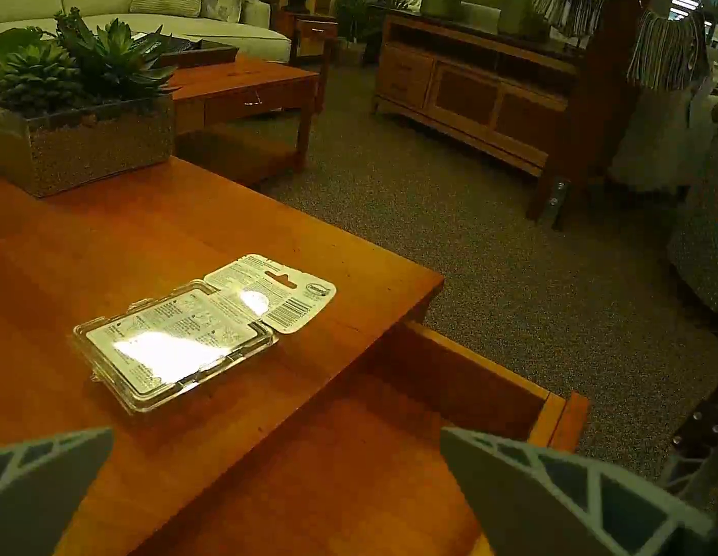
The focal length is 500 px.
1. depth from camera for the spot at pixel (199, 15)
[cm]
293.6 cm.
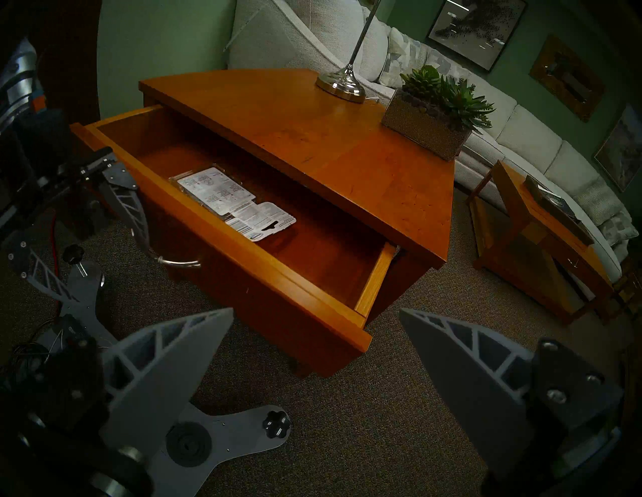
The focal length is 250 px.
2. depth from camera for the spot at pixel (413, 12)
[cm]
212.7 cm.
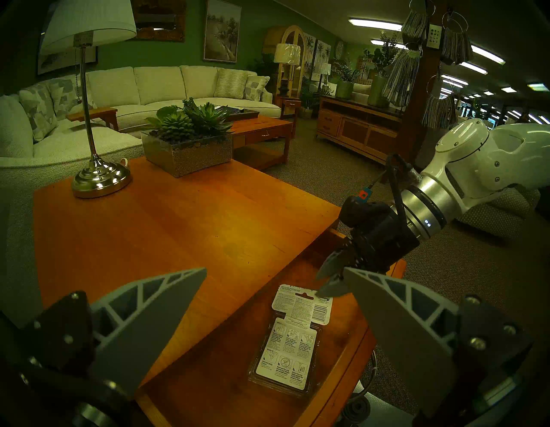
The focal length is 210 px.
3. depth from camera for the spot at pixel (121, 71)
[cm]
198.0 cm.
